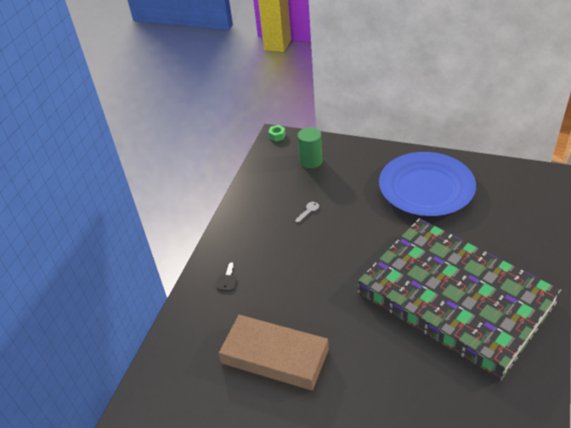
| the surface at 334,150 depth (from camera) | 41.8 in |
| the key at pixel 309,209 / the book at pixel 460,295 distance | 10.6 in |
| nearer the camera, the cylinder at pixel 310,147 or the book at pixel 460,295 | the book |
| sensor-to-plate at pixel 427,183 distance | 38.6 in |
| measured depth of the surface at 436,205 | 37.2 in |
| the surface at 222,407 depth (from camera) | 29.3 in |
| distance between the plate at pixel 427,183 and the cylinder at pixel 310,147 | 7.6 in |
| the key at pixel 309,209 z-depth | 37.9 in |
